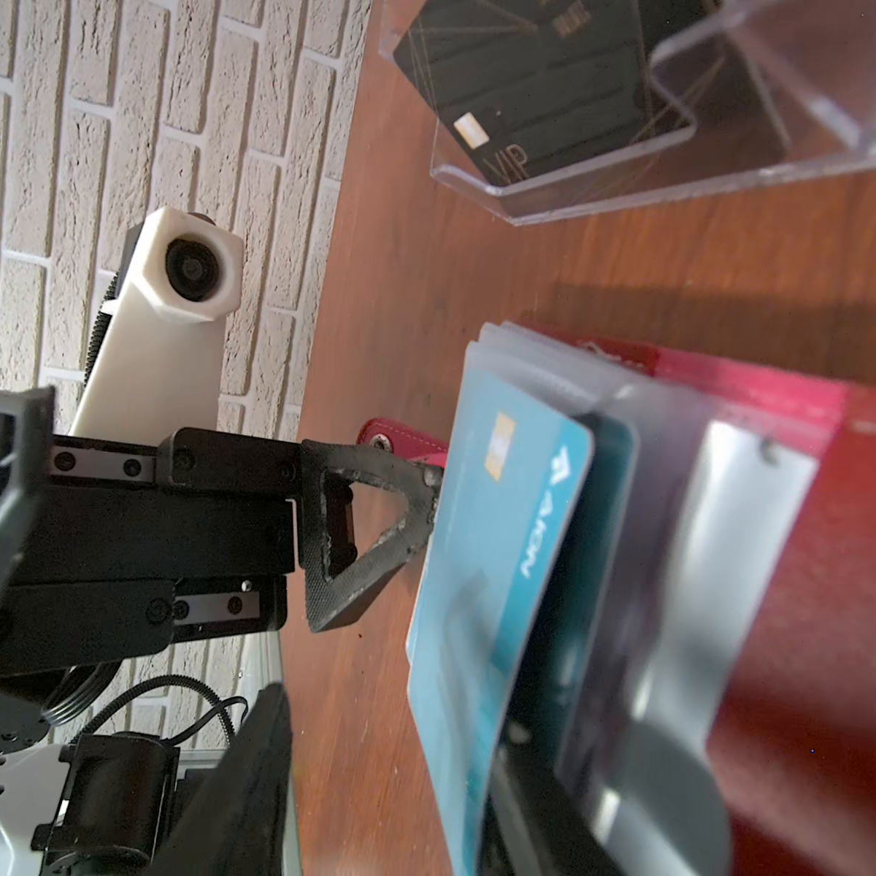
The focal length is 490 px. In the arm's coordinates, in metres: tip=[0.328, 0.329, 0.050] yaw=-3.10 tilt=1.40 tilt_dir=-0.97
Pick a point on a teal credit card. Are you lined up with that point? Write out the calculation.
Teal credit card: pixel (520, 451)
Spot straight below the gripper: (431, 708)
Error right in the image ≈ 0.040 m
Error up in the image ≈ 0.034 m
Image right, in the arm's axes = (cos(yaw), sin(yaw)) = (cos(-3.10), sin(-3.10)) = (-0.999, -0.042)
Image up, in the arm's axes = (-sin(yaw), cos(yaw)) = (0.042, -0.999)
Move = error right * image right + error up * image up = 0.040 * (-0.999, -0.042) + 0.034 * (0.042, -0.999) = (-0.039, -0.036) m
Goal = tip + move = (0.328, 0.329) + (-0.039, -0.036) = (0.289, 0.293) m
Length of the move = sqrt((-0.039)^2 + (-0.036)^2) = 0.053 m
Lined up (within 0.02 m)? 0.053 >= 0.02, so no
